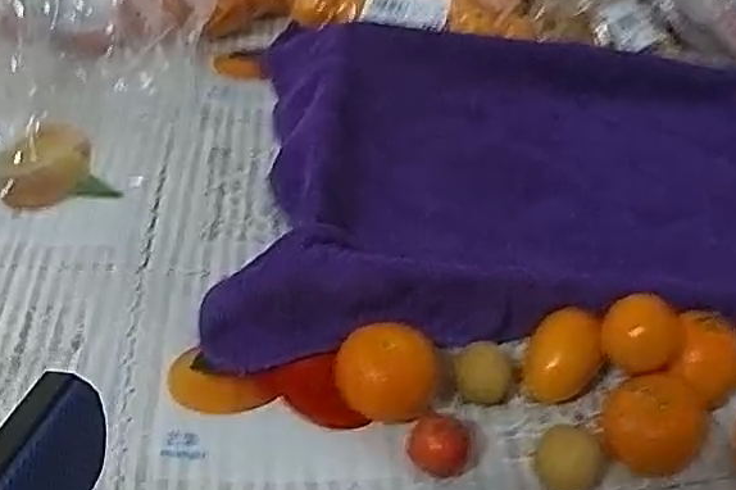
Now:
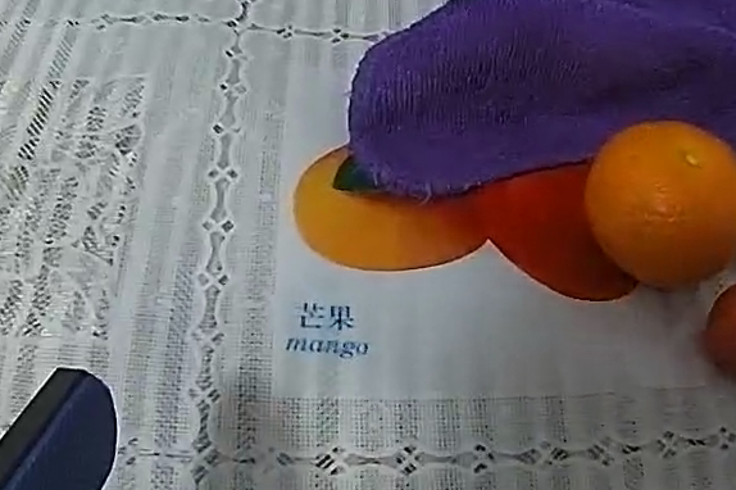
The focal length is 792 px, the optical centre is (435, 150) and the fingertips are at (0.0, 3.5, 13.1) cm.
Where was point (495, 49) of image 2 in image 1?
[278, 288]
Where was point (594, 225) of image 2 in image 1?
[340, 387]
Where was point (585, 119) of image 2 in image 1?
[342, 323]
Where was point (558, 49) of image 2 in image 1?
[316, 286]
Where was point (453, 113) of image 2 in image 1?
[259, 325]
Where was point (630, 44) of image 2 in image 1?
[365, 277]
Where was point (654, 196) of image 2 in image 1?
[368, 370]
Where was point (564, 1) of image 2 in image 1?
[319, 256]
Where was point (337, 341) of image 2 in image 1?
[188, 451]
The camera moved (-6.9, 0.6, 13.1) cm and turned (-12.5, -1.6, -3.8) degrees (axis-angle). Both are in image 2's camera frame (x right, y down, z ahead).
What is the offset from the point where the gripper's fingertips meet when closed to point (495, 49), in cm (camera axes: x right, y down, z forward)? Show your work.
Match in image 1: (278, 288)
Lens distortion: small
Without the rotation = (278, 288) rotated by (12.5, 1.6, 3.8) degrees = (300, 104)
Shift in x = 300 − 495 = -195 px
Pixels from centre = 300 − 435 = -135 px
Depth = (focal length × move right − pixels from centre × move ahead) / shift = (792 × (-6.9) − (-135) × 13.1) / (-195) = (-5464.8 − (-1768.5)) / (-195) = -3696.3 / (-195) = 19.0 cm
Right of the camera = (x − centre x) × depth / focal length = (495 − 435) × 19.0 / 792 = 1.4 cm
Down from the camera = (y − centre y) × depth / focal length = (49 − 150) × 19.0 / 792 = -2.4 cm
From the fingertips = (right, down, depth) − fingertips = (1.4, -2.4, 19.0) − (0.0, 3.5, 13.1) = (1.4, -5.9, 5.9) cm
Between the fingers? no
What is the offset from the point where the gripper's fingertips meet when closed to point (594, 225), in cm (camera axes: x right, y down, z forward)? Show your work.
Match in image 1: (340, 387)
Lens distortion: small
Without the rotation = (340, 387) rotated by (12.5, 1.6, 3.8) degrees = (356, 202)
Shift in x = 356 − 594 = -238 px
Pixels from centre = 356 − 435 = -79 px
Depth = (focal length × move right − pixels from centre × move ahead) / shift = (792 × (-6.9) − (-79) × 13.1) / (-238) = (-5464.8 − (-1034.9)) / (-238) = -4429.9 / (-238) = 18.6 cm
Right of the camera = (x − centre x) × depth / focal length = (594 − 435) × 18.6 / 792 = 3.7 cm
Down from the camera = (y − centre y) × depth / focal length = (225 − 150) × 18.6 / 792 = 1.8 cm
From the fingertips = (right, down, depth) − fingertips = (3.7, 1.8, 18.6) − (0.0, 3.5, 13.1) = (3.7, -1.7, 5.5) cm
Between the fingers? no
